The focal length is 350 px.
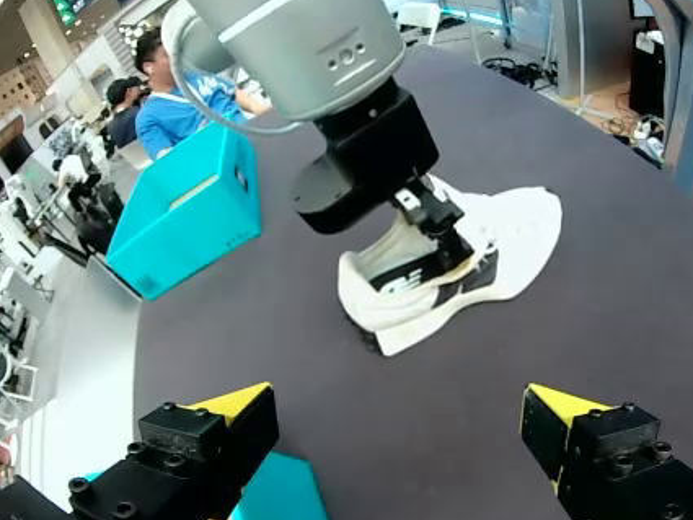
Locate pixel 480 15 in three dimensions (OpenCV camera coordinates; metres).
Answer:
(1.538, -3.098, 3.291)

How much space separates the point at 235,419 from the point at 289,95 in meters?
0.166

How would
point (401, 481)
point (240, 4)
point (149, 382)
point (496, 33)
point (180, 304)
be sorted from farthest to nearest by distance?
1. point (496, 33)
2. point (180, 304)
3. point (149, 382)
4. point (401, 481)
5. point (240, 4)

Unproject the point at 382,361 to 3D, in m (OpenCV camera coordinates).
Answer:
(0.039, 0.116, 0.383)

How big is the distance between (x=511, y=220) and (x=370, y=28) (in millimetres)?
264

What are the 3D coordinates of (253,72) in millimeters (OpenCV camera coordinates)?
(-57, -107, 174)

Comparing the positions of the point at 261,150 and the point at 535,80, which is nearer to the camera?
the point at 261,150

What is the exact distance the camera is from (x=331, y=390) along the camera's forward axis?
38.4 cm

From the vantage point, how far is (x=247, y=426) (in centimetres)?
8.7

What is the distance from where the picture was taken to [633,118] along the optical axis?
1.438 m

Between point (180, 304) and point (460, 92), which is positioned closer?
point (180, 304)

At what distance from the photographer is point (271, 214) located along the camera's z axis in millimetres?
656

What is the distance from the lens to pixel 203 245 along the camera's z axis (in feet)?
1.987

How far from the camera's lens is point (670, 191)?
0.339 metres

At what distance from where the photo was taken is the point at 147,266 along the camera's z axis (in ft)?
1.954

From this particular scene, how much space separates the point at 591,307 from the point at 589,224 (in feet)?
0.425

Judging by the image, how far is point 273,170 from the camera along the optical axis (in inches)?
30.39

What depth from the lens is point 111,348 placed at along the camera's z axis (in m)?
1.221

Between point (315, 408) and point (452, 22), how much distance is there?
15.795 feet

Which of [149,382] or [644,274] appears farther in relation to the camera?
[149,382]

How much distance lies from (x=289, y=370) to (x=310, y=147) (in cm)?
52.9

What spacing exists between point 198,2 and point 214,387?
0.461 metres

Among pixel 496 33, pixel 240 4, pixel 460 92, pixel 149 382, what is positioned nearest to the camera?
pixel 240 4
